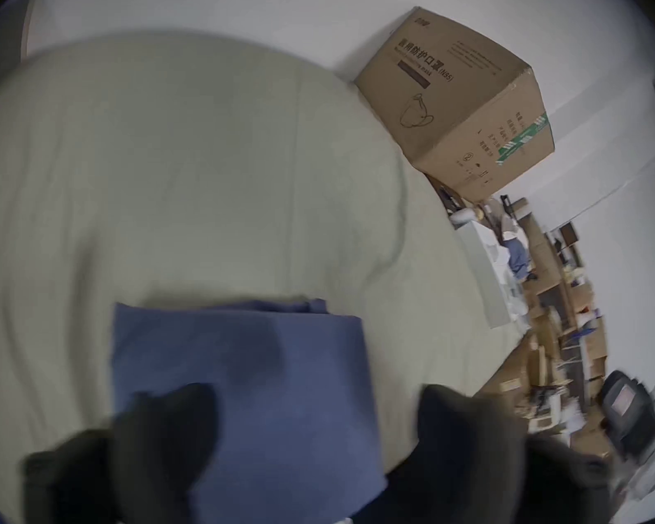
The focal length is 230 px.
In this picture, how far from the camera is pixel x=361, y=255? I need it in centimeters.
32.7 centimetres.

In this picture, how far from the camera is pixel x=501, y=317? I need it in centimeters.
46.5 centimetres.

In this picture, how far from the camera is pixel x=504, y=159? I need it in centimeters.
65.5 centimetres.

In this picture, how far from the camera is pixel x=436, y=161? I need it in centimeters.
64.7 centimetres.

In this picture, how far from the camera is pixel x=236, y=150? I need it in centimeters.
29.4 centimetres.

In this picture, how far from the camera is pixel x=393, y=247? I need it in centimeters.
38.0 centimetres.

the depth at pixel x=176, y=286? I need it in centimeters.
18.1 centimetres.

